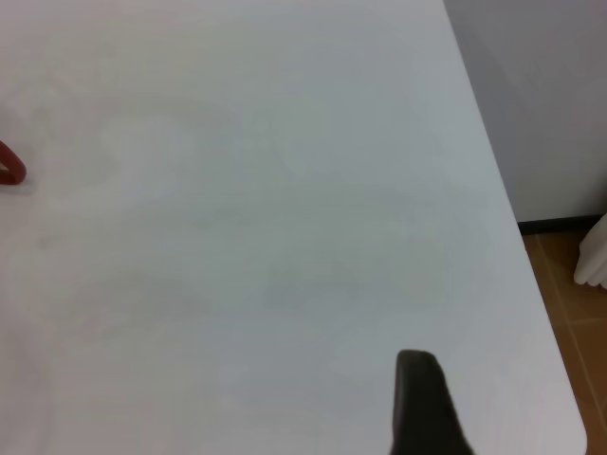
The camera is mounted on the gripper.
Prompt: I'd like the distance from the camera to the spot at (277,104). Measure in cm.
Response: 62.1 centimeters

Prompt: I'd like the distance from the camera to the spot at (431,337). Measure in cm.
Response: 49.9 centimeters

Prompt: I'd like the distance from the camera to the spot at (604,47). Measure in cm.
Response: 100.9 centimeters

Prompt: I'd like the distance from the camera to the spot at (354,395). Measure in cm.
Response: 47.1 centimeters

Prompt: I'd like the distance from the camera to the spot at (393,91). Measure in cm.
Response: 63.9 centimeters

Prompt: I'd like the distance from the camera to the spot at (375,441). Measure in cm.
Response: 45.4 centimeters

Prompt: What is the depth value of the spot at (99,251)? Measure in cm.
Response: 52.5 centimeters

